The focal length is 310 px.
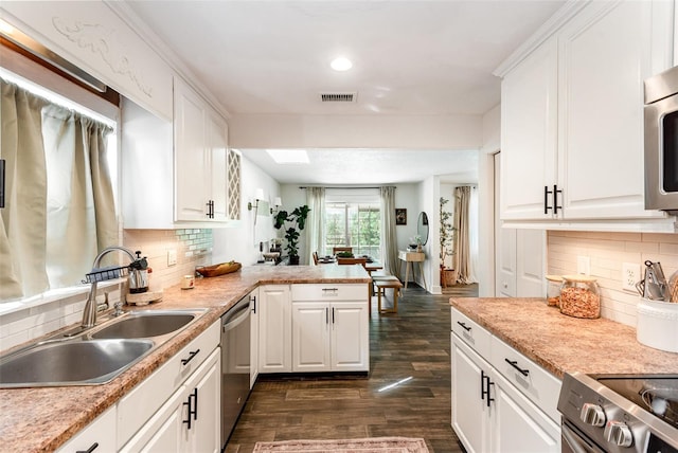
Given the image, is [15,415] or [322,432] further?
[322,432]

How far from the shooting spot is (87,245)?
1658 mm

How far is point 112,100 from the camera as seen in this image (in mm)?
1809

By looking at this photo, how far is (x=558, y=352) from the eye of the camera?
1.13 meters

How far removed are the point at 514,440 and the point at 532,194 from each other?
1.15 meters

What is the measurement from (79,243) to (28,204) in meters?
0.34

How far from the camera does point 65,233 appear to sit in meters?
1.55

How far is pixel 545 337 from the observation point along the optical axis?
4.18 ft

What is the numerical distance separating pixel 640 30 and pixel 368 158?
3.62 meters

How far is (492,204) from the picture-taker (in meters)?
2.98

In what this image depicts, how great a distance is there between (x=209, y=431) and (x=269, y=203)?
505cm

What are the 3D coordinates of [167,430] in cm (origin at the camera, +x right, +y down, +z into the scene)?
(-65, 78, 120)

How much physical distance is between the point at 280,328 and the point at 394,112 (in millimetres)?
2188

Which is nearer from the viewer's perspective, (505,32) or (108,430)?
(108,430)

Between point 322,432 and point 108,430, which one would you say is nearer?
point 108,430

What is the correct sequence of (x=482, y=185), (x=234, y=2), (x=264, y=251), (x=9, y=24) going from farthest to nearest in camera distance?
(x=264, y=251) > (x=482, y=185) > (x=234, y=2) > (x=9, y=24)

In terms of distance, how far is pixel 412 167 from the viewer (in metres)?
5.45

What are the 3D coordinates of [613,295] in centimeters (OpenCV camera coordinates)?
(131, 33, 150)

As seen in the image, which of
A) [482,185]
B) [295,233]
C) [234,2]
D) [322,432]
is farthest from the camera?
[295,233]

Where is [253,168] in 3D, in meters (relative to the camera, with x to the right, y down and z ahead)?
(-1.39, -0.94, 5.10)

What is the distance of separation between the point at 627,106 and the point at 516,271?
5.39 ft

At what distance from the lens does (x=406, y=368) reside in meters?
2.95

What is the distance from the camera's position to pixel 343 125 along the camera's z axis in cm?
299
